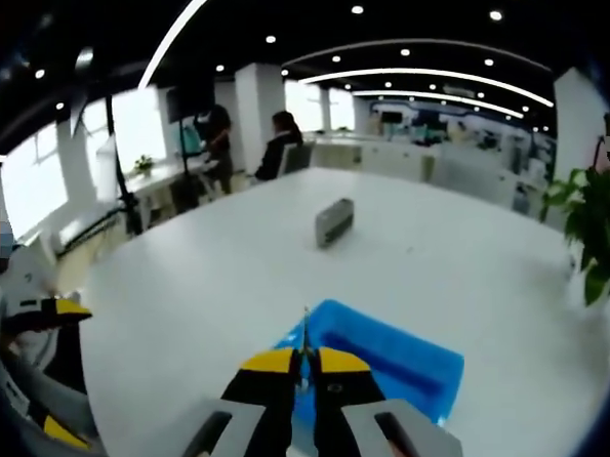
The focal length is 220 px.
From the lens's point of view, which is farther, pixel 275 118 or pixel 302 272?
pixel 275 118

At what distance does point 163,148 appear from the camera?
3.40 m

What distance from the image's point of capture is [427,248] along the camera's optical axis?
0.40 metres

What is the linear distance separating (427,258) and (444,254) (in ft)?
0.16

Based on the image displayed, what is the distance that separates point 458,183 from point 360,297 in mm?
1283

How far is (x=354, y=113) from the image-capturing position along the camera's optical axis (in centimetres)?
563.2

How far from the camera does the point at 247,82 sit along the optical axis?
3.27 meters

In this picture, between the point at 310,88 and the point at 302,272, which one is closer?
the point at 302,272

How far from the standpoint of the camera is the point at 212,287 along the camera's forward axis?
1.115 feet

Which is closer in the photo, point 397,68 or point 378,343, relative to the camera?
point 378,343

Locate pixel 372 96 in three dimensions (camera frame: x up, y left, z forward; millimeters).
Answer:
(3870, -1961, 5290)

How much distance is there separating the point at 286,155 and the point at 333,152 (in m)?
2.22

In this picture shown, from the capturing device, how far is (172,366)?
198mm

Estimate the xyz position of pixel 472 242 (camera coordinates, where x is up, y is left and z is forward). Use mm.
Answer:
(-26, -399, 407)

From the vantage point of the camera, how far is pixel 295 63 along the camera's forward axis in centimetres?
359.1

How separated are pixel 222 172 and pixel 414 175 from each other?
2240mm

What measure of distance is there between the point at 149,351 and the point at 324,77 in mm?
5694

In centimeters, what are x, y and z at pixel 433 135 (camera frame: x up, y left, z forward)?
(224.1, -301.8, 416.8)

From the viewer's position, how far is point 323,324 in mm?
227

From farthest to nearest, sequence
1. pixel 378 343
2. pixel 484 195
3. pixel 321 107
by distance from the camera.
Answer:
pixel 321 107 > pixel 484 195 > pixel 378 343

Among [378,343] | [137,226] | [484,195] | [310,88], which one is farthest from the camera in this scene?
[310,88]

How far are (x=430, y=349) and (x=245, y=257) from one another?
35.7cm

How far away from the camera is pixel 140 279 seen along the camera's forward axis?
0.36m
